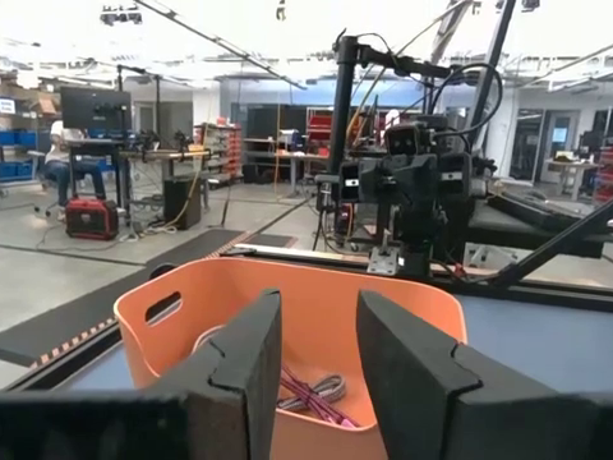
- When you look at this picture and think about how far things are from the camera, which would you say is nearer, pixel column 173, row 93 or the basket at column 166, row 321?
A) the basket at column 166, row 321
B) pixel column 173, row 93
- A
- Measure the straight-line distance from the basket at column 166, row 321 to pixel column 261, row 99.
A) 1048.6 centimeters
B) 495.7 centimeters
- B
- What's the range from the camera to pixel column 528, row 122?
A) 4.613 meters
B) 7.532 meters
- A
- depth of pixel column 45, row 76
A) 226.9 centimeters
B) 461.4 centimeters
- B
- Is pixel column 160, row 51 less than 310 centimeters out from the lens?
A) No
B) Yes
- A
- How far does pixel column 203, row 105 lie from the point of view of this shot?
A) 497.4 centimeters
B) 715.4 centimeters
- A
